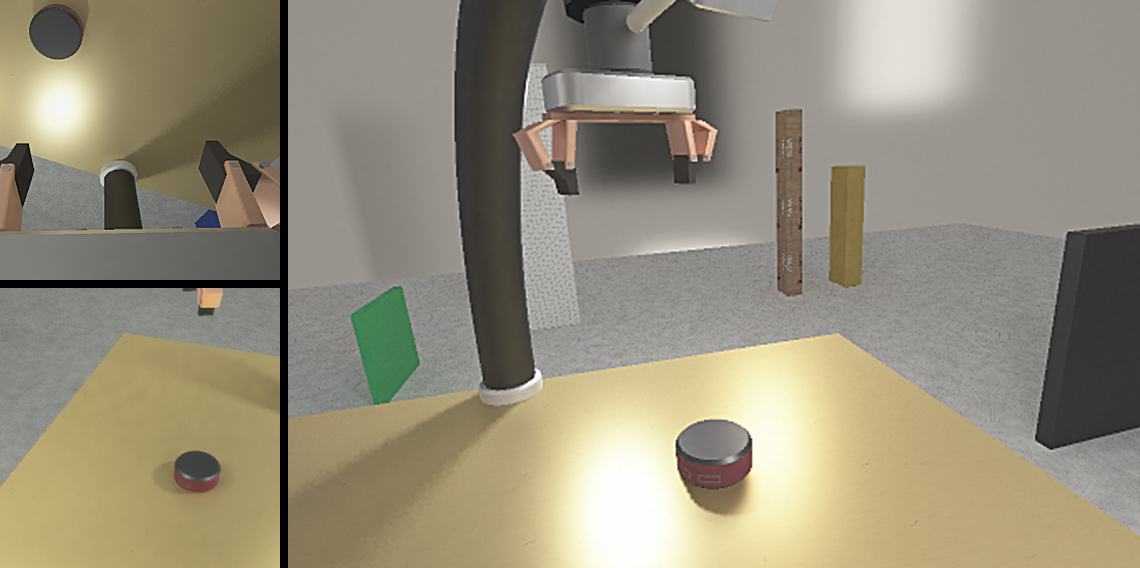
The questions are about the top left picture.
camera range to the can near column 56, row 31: 34.4 centimetres
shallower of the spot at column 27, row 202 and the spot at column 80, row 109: the spot at column 80, row 109
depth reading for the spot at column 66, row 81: 44.0 centimetres
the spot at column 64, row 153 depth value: 56.0 centimetres
